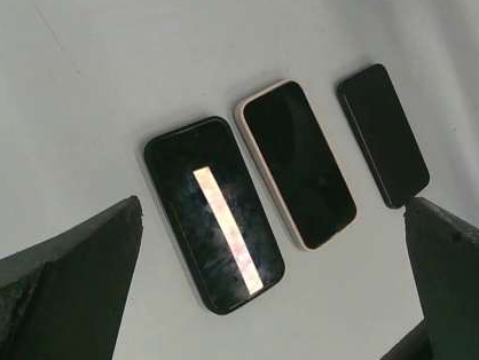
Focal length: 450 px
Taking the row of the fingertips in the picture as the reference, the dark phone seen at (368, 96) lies above it.
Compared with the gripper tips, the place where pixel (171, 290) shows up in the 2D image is lower.
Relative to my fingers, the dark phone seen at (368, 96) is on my right.
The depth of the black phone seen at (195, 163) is 35.5 centimeters.
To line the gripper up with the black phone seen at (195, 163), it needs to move 6.2 centimeters to the left.
